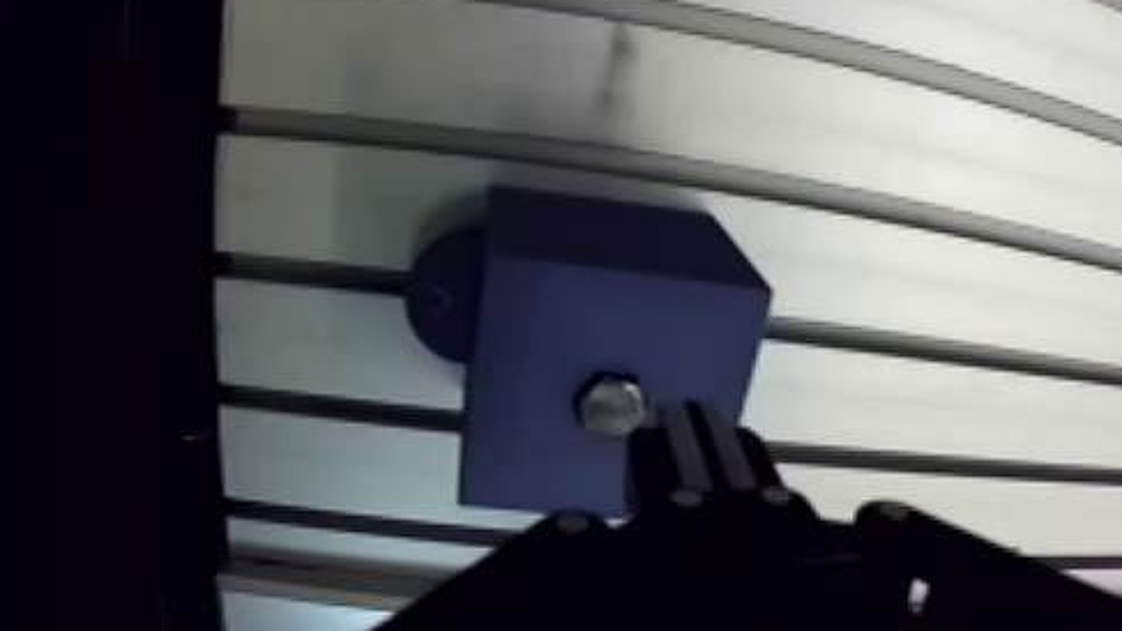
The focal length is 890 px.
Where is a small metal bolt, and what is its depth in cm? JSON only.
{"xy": [611, 404], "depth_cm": 23.3}
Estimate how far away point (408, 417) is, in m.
0.321
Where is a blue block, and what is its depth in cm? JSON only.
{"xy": [623, 289], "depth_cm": 22.2}
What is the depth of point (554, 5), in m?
0.263
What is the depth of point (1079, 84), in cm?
26.9
